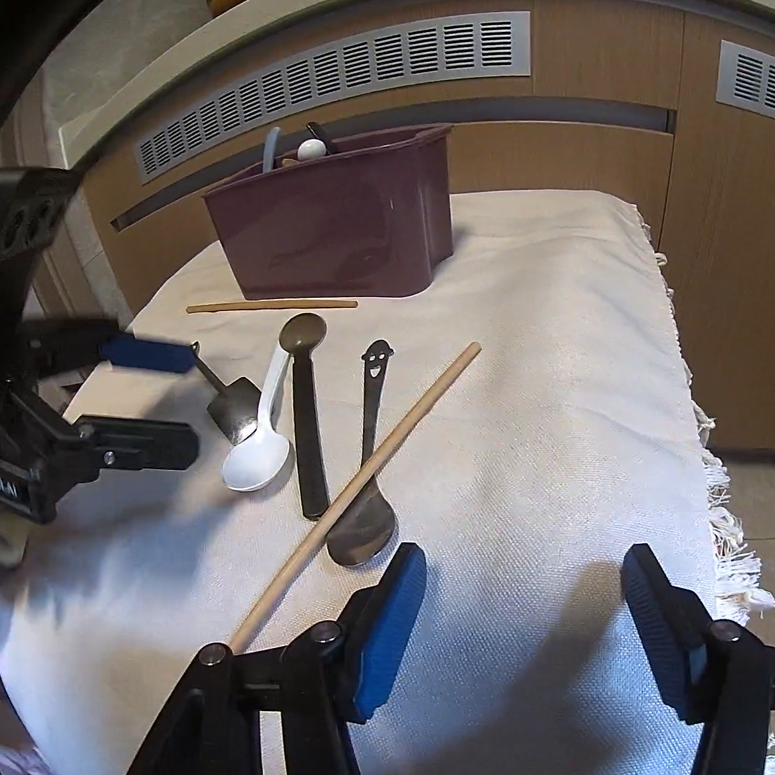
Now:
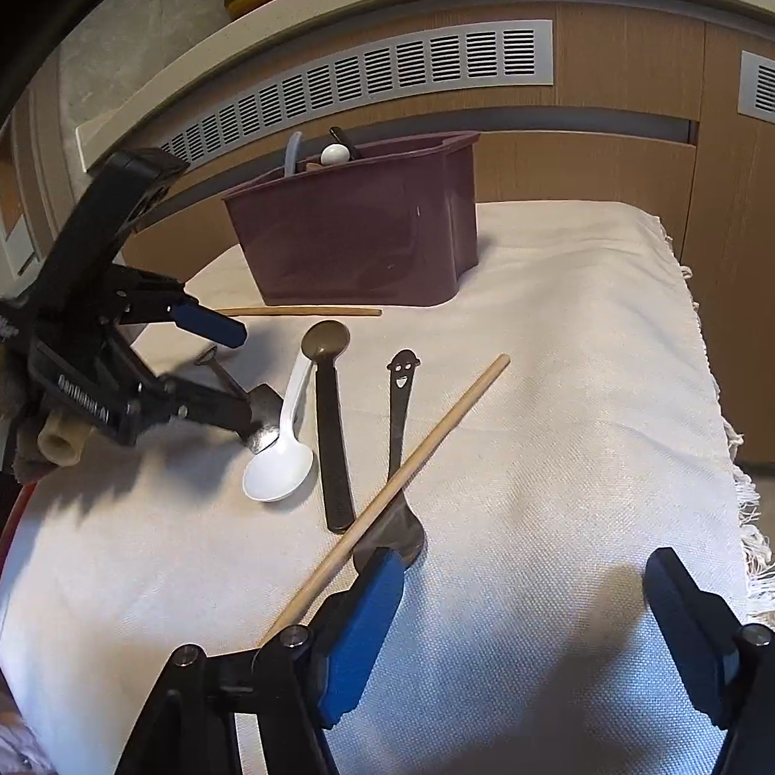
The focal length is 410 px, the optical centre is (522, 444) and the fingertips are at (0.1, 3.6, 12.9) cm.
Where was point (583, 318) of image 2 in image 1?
[554, 304]
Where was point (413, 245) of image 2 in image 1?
[388, 237]
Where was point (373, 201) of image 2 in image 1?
[349, 194]
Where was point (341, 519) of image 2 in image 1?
[315, 507]
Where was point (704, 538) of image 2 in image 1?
[673, 521]
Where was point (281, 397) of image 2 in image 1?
[260, 389]
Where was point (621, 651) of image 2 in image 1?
[595, 643]
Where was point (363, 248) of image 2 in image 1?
[339, 241]
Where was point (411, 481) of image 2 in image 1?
[383, 468]
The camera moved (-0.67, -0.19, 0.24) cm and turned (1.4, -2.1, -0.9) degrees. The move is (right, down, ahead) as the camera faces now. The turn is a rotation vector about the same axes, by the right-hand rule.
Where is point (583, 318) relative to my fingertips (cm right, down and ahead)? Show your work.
Same point in image 1: (554, 304)
Lens distortion: too large to triangulate
Depth by eye: about 21.9 cm
Right of the camera: about 3.4 cm
Down from the camera: about -7.0 cm
Offset = (right, down, depth) - fingertips = (3.4, -7.0, 21.9) - (0.1, 3.6, 12.9) = (3.3, -10.6, 9.0) cm
Between the fingers? no
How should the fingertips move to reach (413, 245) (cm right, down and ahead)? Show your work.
Same point in image 1: (388, 237)
Lens distortion: too large to triangulate
Depth by eye: about 21.9 cm
Right of the camera: about -6.5 cm
Down from the camera: about -11.9 cm
Offset = (right, down, depth) - fingertips = (-6.5, -11.9, 21.9) - (0.1, 3.6, 12.9) = (-6.6, -15.5, 9.0) cm
Between the fingers? no
